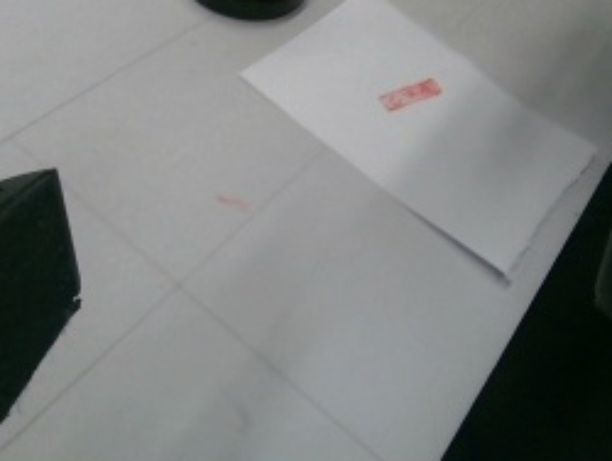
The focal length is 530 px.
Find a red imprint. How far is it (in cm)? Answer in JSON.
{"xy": [400, 99], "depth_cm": 26.3}
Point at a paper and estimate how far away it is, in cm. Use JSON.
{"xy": [476, 160], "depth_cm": 25.3}
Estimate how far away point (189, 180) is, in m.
0.215
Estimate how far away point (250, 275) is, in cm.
20.0
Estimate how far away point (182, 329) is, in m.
0.184
